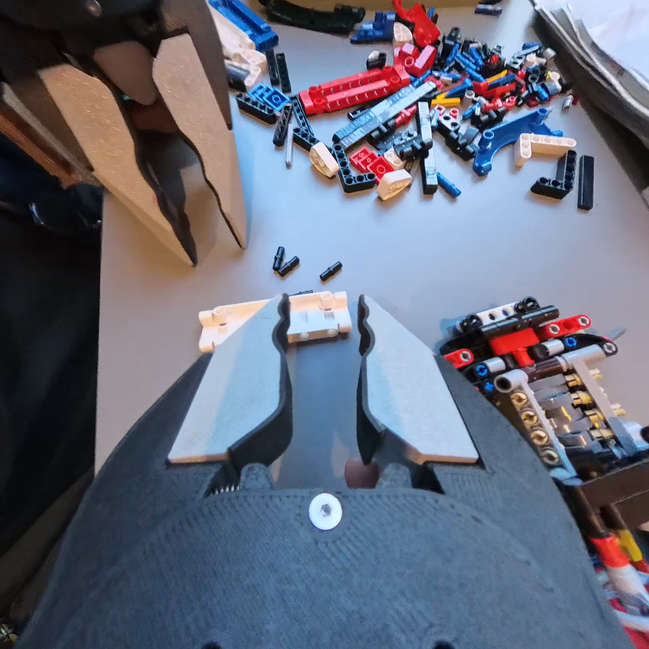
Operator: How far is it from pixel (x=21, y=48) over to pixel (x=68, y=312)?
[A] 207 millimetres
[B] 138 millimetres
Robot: [B]
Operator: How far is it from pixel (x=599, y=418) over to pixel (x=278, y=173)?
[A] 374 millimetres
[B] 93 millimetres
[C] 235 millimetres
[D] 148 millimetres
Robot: [C]
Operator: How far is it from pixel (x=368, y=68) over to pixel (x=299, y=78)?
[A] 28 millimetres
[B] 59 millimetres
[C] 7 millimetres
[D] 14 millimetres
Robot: [B]
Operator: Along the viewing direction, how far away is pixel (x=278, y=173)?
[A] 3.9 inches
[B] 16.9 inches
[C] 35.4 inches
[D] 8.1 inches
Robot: [D]
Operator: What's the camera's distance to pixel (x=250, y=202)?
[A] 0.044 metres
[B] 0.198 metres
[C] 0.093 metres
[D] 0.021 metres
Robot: [B]
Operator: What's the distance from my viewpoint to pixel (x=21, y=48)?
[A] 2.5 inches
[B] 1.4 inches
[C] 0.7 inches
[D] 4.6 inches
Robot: [D]
